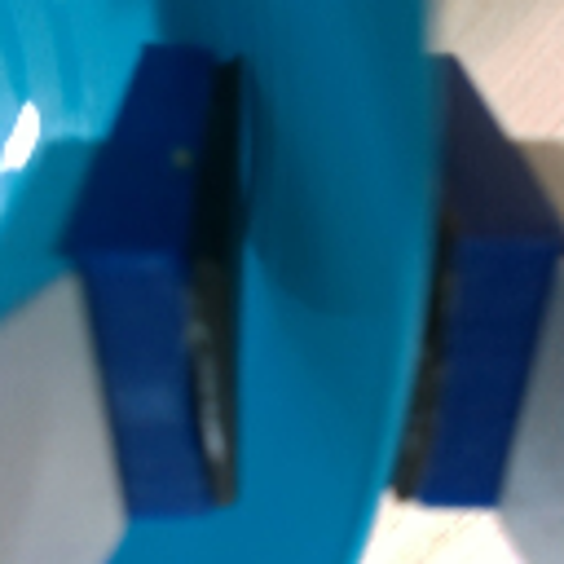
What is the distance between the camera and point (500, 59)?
0.175 meters
